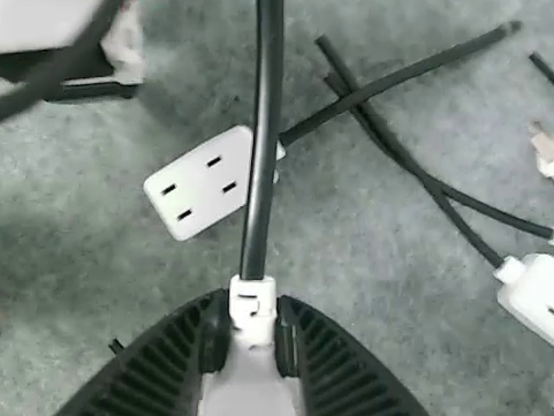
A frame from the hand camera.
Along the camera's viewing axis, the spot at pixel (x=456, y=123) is 9.5 inches out.
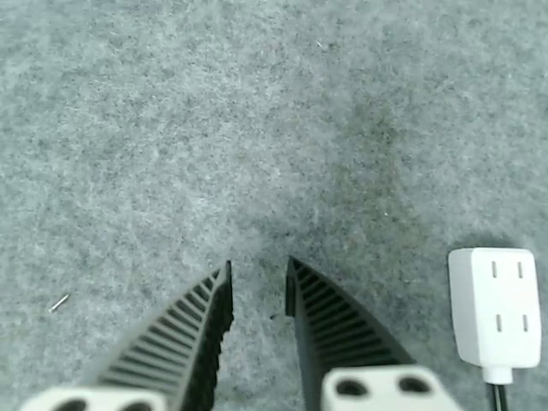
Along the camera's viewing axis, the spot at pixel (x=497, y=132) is 6.0 inches out.
